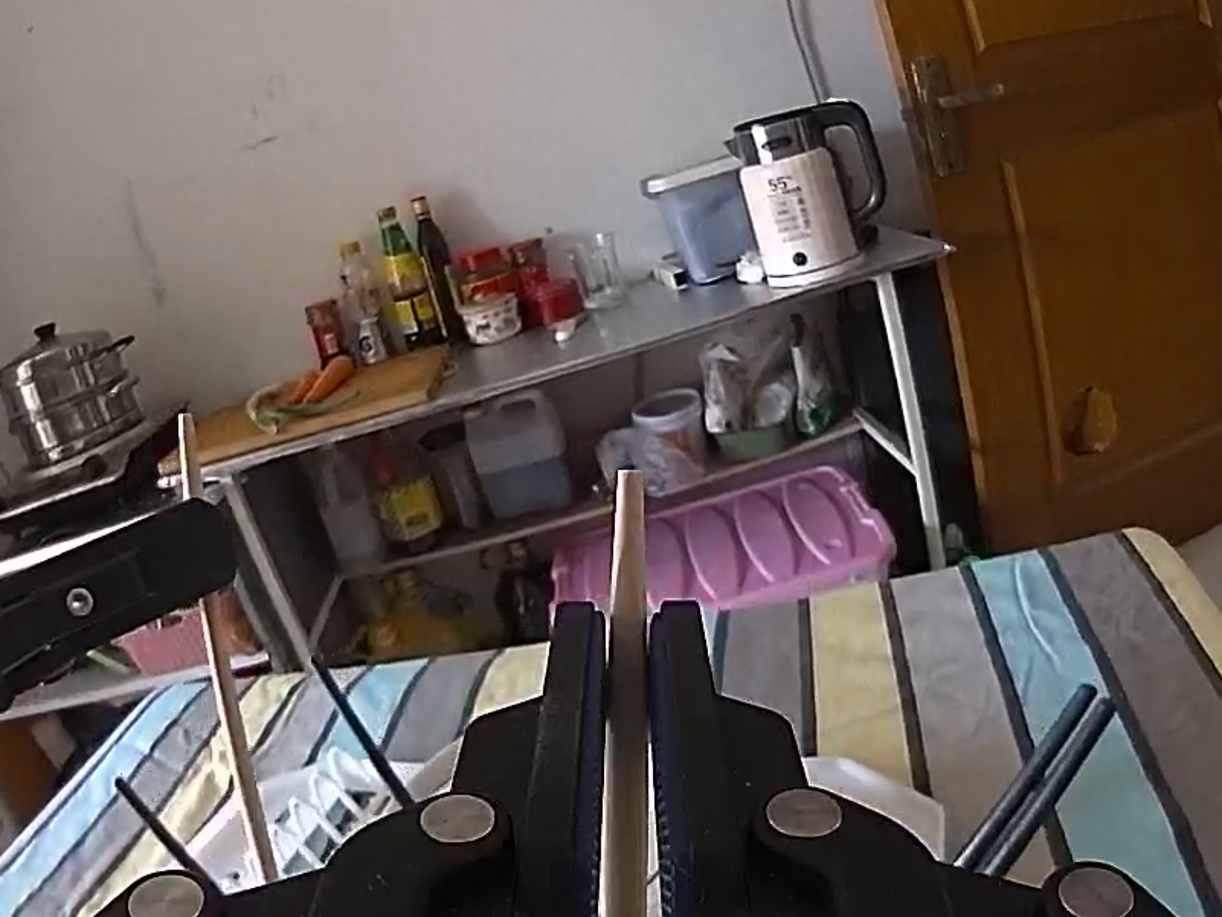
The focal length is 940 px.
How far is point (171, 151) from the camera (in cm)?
160.9
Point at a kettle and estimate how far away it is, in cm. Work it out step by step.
Position in the image: (795, 186)
Edges: (794, 110), (837, 268)
Apparent span = √((837 - 794)² + (268 - 110)²) = 164 px
Physical span ≈ 23.0 cm
Depth = focal length × physical span / apparent span = 940 × 23.0 / 164 = 131.8 cm
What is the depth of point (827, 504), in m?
1.54
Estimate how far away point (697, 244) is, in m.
1.52
